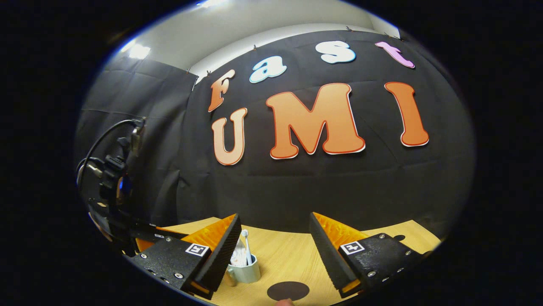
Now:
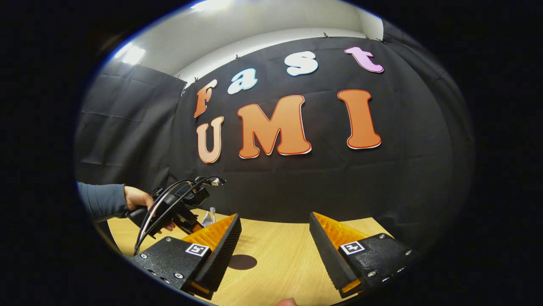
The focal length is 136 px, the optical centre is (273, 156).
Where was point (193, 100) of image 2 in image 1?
[207, 93]
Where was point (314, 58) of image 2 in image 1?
[348, 48]
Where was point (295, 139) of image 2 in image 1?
[345, 134]
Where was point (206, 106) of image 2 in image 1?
[223, 98]
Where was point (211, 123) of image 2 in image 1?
[231, 116]
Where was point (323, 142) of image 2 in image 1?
[377, 138]
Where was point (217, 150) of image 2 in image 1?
[239, 149]
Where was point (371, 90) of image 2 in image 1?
[412, 85]
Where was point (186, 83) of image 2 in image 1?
[197, 77]
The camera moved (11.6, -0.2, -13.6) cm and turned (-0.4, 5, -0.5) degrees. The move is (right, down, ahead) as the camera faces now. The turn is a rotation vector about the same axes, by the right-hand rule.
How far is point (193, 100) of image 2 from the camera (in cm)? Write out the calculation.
Same point in image 1: (207, 93)
Lens distortion: too large to triangulate
Estimated depth ≈ 91.6 cm
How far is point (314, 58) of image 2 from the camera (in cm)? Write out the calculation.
Same point in image 1: (348, 48)
Lens distortion: too large to triangulate
Estimated depth ≈ 51.2 cm
